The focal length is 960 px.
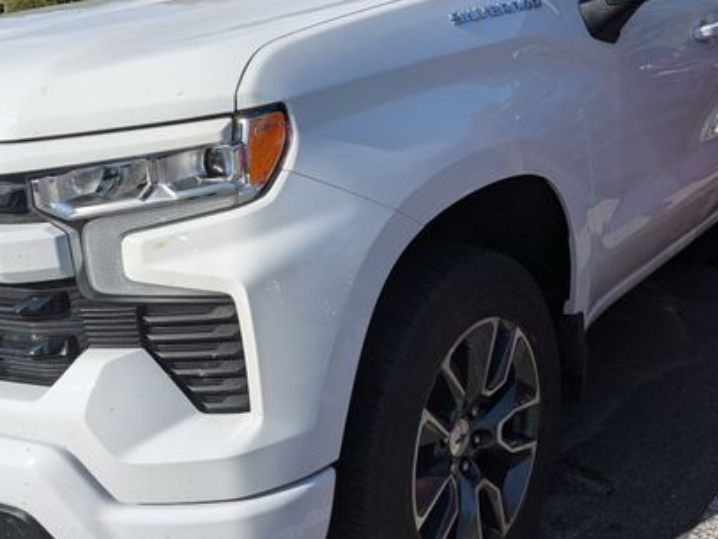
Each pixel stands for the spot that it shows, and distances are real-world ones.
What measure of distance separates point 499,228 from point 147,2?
3.57 ft

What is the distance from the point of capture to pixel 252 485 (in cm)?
162

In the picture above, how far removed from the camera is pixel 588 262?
2.56 m

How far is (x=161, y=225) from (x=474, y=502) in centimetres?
106

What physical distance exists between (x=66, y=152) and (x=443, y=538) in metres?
1.16

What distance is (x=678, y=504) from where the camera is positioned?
109 inches

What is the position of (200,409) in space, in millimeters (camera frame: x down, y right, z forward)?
(236, -269, 1628)

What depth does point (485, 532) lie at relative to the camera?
229 cm

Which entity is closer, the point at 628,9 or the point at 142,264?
the point at 142,264

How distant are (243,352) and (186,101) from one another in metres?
0.43

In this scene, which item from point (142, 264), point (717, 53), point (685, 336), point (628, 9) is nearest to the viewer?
point (142, 264)

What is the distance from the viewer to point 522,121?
2182 mm

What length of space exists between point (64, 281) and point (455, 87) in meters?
0.90

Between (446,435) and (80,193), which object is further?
(446,435)

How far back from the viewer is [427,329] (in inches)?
74.8

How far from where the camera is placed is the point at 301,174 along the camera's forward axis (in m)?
1.63

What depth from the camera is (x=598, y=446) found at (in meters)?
3.11

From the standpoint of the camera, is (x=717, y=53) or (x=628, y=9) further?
(x=717, y=53)

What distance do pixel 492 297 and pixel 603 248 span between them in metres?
0.64

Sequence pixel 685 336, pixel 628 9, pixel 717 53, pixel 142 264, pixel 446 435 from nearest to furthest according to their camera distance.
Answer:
pixel 142 264
pixel 446 435
pixel 628 9
pixel 717 53
pixel 685 336

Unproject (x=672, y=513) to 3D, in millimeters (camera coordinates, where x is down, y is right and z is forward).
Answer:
(662, 852, 2732)

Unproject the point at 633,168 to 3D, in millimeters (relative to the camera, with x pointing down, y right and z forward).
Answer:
(-284, 767, 2734)

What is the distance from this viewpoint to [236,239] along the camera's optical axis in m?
1.56
